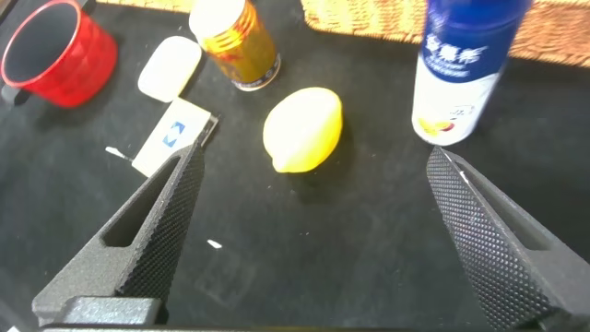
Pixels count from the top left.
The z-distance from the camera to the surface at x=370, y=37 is 0.323 m.
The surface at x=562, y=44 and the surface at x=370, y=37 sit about 0.164 m from each other.
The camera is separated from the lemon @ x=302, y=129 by 0.263 m.
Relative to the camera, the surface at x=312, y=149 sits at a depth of 0.264 m.
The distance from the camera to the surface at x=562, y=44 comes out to 0.239 m.
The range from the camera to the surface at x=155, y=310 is 0.063 m.
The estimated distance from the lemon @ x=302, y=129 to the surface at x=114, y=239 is 0.198 m.
